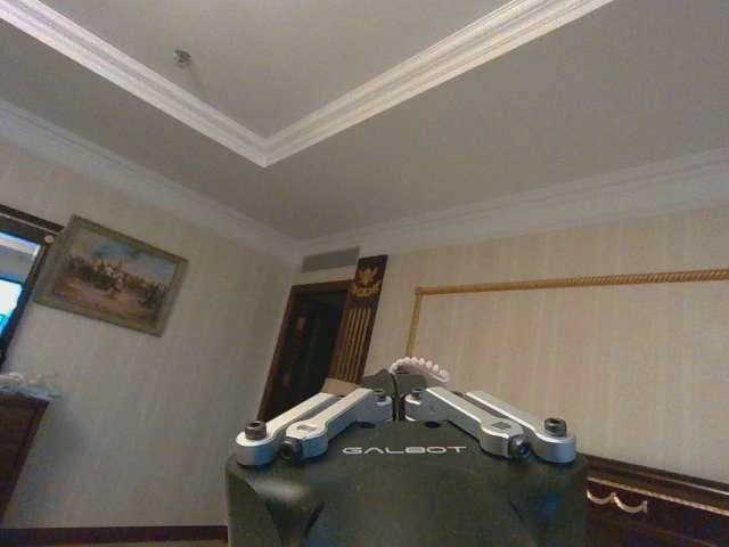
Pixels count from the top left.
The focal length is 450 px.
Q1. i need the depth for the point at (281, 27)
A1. approximately 6.2 ft

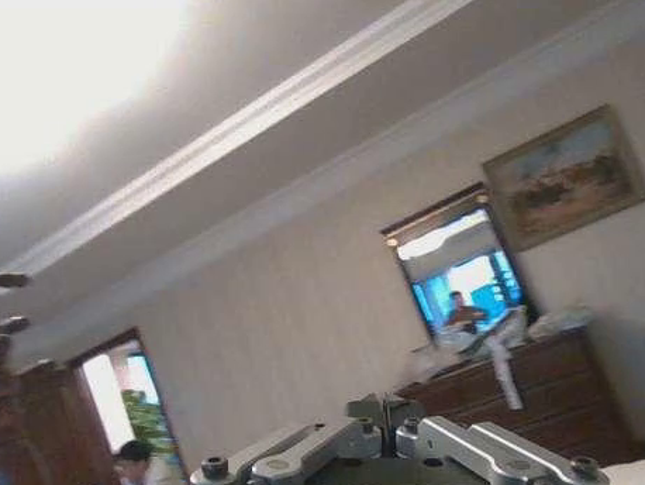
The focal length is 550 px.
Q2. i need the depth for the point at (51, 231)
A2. approximately 12.1 ft

